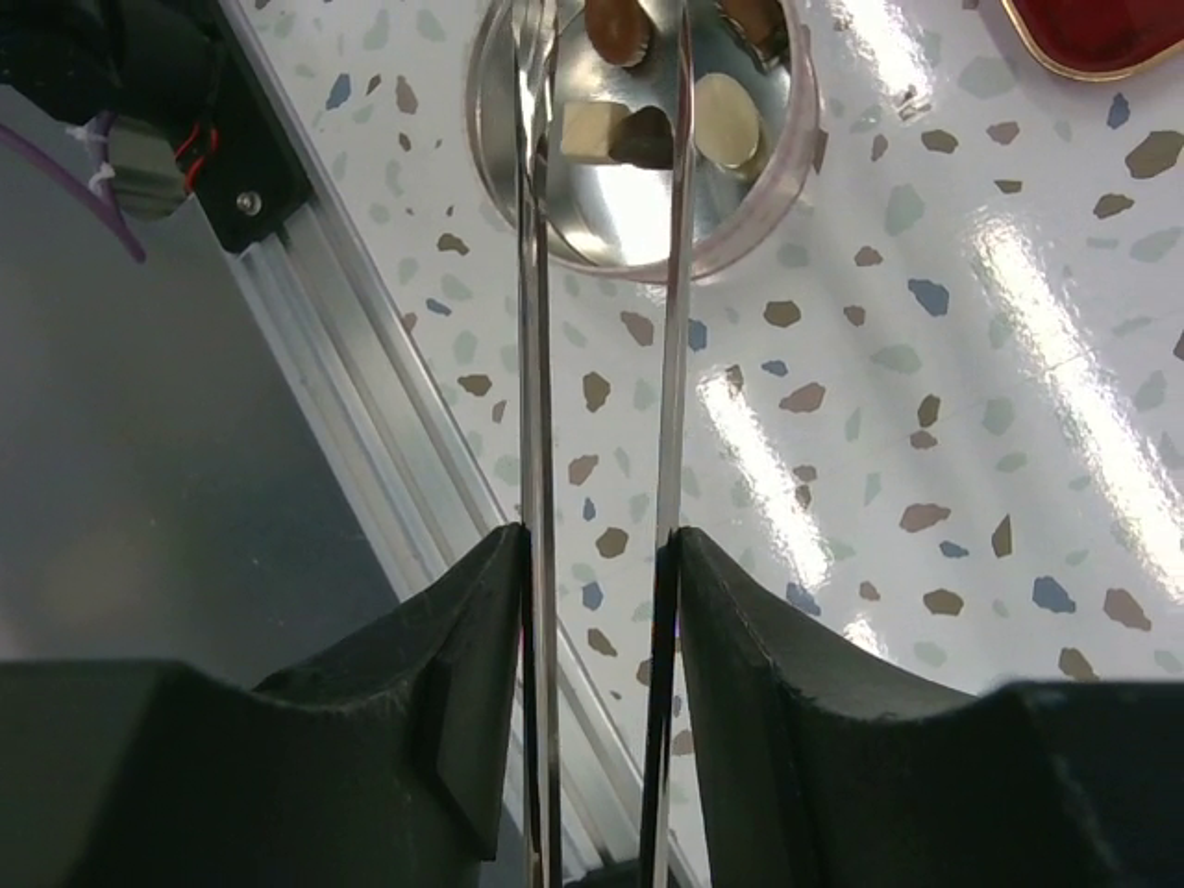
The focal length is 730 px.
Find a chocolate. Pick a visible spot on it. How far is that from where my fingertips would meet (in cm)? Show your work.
Where the fingertips would meet: at (599, 543), depth ≈ 14.9 cm
Chocolate: at (618, 28), depth ≈ 30.1 cm
Forward = object depth - fingertip depth = 30.1 - 14.9 = 15.2 cm
Right of the fingertips ≈ 0.6 cm
Down from the fingertips ≈ -19.6 cm
Distance = √(forward² + right² + down²) = √(15.2² + 0.6² + (-19.6)²) = 24.8 cm
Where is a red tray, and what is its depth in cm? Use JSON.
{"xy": [1083, 37], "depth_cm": 26.5}
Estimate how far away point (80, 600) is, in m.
0.546
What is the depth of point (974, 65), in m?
0.281
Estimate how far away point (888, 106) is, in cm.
29.5
